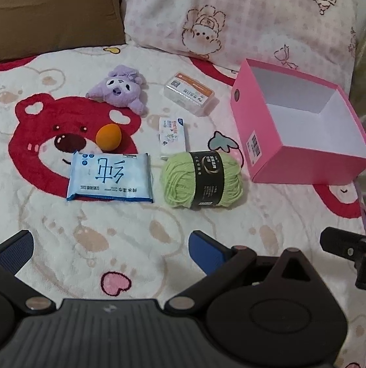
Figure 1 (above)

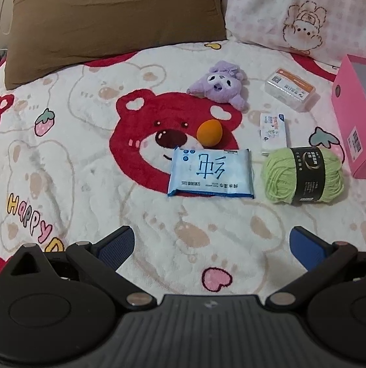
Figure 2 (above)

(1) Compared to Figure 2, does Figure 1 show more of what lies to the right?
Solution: yes
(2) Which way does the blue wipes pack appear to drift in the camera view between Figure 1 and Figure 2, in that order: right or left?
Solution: right
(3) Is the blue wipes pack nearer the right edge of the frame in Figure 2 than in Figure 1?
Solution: yes
